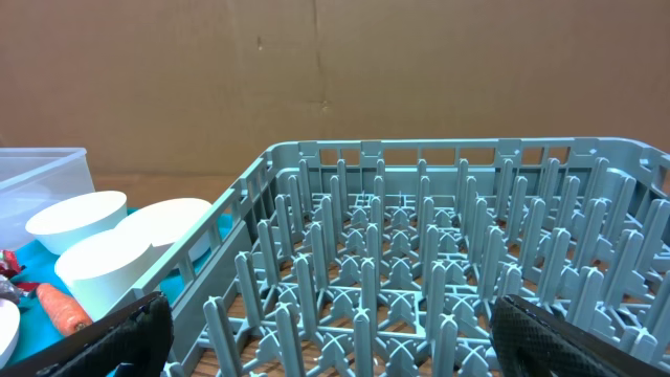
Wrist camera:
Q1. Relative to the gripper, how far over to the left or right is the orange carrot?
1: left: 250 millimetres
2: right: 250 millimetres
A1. 1

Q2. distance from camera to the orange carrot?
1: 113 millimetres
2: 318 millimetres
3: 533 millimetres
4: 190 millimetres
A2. 2

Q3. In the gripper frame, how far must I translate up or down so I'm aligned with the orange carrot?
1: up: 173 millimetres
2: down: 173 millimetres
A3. 2

